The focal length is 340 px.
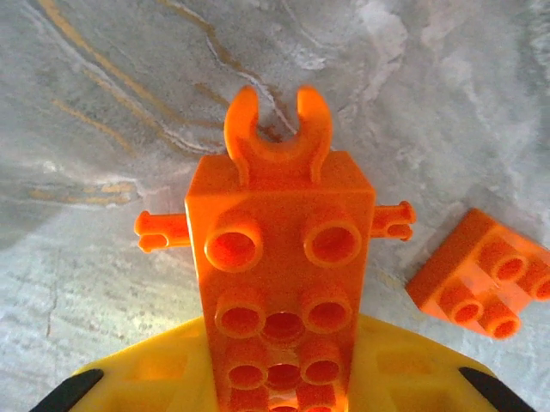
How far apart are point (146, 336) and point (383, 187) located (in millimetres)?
80

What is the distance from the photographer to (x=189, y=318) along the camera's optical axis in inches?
3.83

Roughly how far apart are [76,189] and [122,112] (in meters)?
0.02

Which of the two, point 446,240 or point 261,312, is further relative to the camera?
point 446,240

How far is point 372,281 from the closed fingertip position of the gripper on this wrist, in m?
0.03

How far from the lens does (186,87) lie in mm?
68

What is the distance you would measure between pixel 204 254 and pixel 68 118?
41 millimetres

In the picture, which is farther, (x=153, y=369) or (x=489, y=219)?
(x=489, y=219)

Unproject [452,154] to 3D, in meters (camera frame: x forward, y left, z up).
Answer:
(0.083, -0.044, 0.013)

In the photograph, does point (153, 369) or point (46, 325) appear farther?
point (46, 325)

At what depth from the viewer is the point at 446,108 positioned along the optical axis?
3.04 inches

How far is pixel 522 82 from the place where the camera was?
0.251 feet

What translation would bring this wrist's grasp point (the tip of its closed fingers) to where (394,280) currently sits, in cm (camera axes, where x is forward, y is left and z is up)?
(0.7, -3.4, 1.3)

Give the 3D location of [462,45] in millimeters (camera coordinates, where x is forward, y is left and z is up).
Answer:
(71, -40, 35)

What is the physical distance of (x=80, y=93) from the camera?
0.218ft

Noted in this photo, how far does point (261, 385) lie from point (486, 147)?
8.0 cm

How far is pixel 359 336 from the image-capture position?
76 millimetres

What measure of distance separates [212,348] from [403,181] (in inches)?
2.37

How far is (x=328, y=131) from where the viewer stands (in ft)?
0.19

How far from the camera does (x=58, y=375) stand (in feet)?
0.33

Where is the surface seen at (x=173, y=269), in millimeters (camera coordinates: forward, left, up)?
(89, 27, -17)

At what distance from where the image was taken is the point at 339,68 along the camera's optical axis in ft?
0.23

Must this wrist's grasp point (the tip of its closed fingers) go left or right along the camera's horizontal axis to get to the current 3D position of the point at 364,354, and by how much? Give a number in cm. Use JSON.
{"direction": "right", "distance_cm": 1.7}

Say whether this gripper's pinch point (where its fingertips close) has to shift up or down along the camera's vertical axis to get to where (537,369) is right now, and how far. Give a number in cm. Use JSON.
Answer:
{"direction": "down", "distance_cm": 2.9}

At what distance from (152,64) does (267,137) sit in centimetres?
2.8
